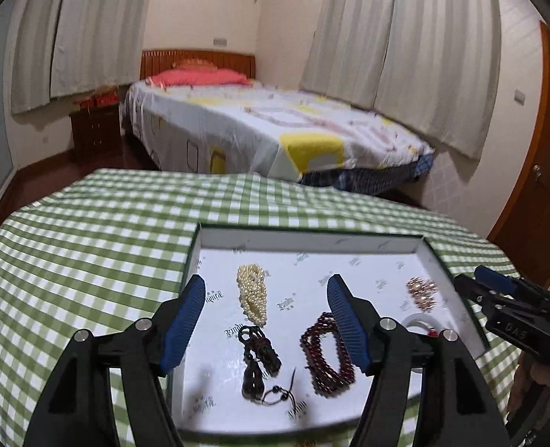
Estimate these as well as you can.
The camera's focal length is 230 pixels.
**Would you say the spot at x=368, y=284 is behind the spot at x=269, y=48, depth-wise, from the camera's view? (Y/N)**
N

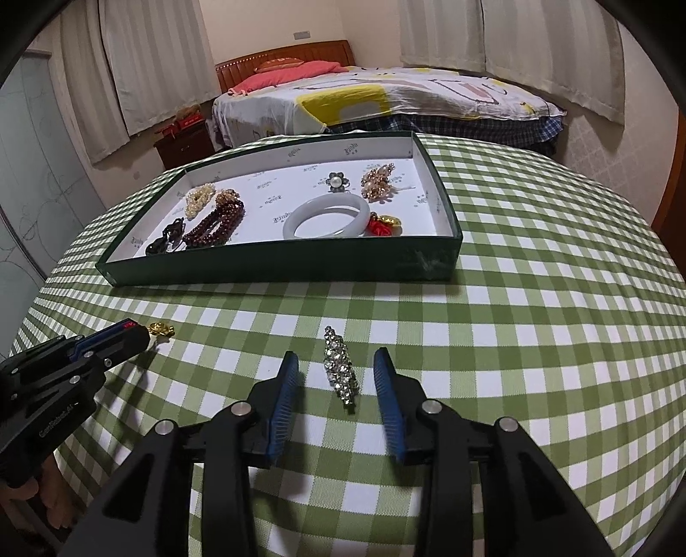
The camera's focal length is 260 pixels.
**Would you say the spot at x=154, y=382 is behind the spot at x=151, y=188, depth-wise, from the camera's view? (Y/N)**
N

